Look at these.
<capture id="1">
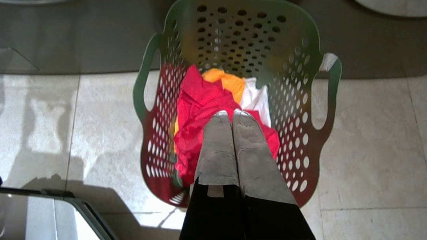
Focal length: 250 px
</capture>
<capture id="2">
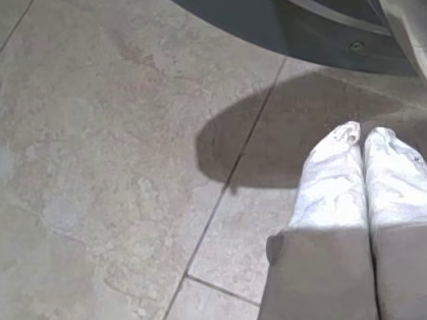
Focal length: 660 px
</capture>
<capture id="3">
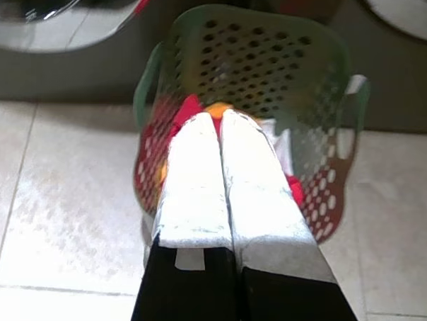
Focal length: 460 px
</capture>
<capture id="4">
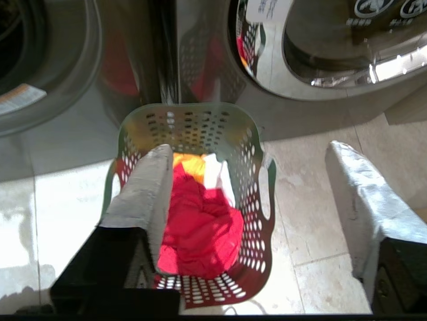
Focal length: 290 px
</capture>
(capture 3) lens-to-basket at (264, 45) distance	80.0 centimeters
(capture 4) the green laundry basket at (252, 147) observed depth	63.0 centimeters
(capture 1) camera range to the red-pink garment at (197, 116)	59.8 centimeters
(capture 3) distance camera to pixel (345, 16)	74.3 centimeters
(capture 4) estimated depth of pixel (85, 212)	82.2 centimeters
